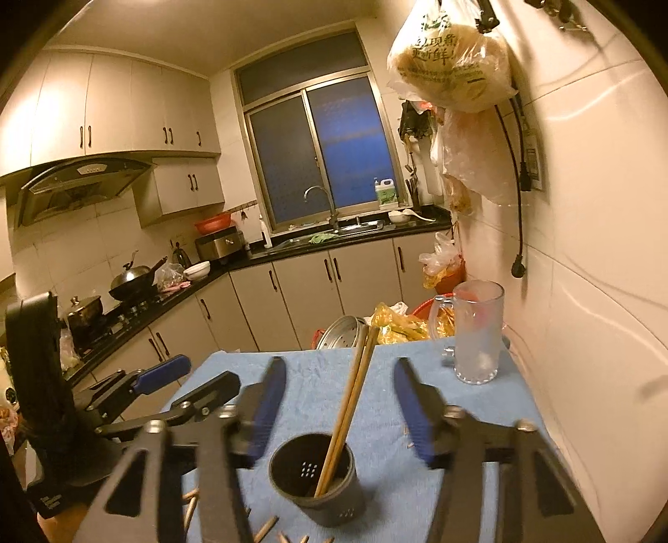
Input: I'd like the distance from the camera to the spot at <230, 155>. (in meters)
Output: 1.823
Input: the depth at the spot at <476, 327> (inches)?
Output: 12.6
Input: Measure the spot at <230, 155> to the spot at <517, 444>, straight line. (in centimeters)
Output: 236.7
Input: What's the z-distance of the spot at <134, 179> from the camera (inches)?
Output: 42.5
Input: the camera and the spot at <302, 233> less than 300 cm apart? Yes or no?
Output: yes
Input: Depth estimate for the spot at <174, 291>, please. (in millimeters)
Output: 1261
